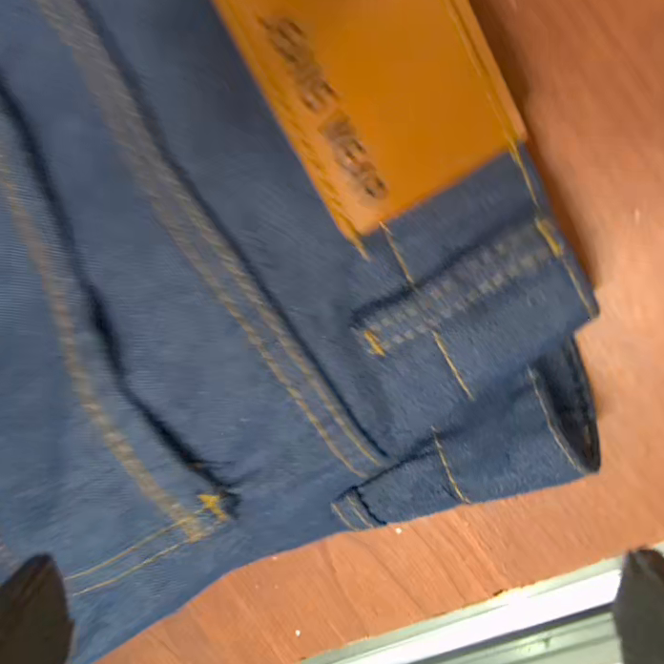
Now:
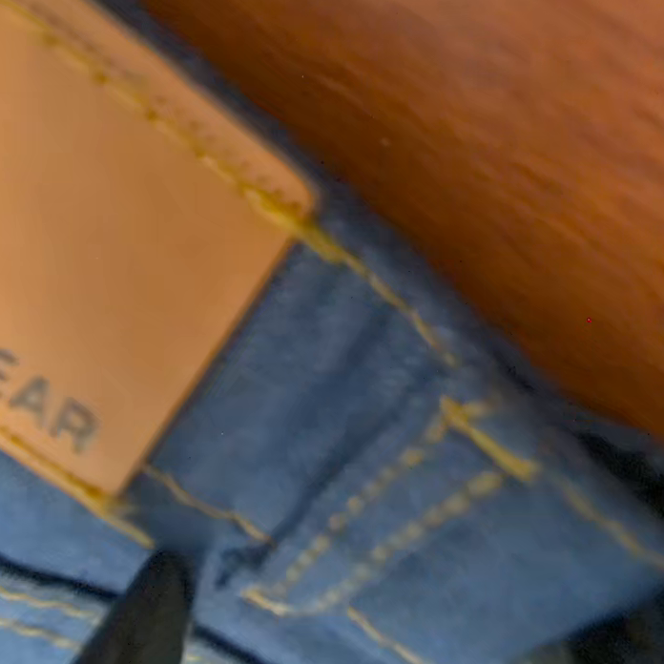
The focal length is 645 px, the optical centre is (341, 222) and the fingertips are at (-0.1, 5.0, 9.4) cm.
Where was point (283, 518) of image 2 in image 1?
[429, 272]
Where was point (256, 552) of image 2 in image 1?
[405, 290]
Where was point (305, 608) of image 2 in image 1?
[412, 331]
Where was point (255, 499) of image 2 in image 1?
[420, 259]
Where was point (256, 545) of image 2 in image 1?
[408, 285]
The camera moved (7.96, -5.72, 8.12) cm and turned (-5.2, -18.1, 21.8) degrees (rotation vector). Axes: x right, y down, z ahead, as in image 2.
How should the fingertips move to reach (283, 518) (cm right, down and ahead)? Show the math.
Same point in image 1: (429, 272)
Lens distortion: small
Corrected for the turn = (429, 272) rotated by (5.2, 18.1, -21.8) degrees = (651, 135)
Disparity in y = 135 - 518 = -383 px
Pixels from centre = 135 - 222 = -87 px
Depth = (focal length * move down - pixels from centre * move ahead) / disparity = (645 * (-5.72) - (-87) * 8.12) / (-383) = (-3689.4 - (-706.44)) / (-383) = -2982.96 / (-383) = 7.8 cm
Right of the camera ≈ -0.7 cm
Down from the camera ≈ 3.3 cm
From the fingertips = (right, down, depth) - fingertips = (-0.7, 3.3, 7.8) - (-0.1, 5.0, 9.4) = (-0.6, -1.7, -1.6) cm
Between the fingers? no
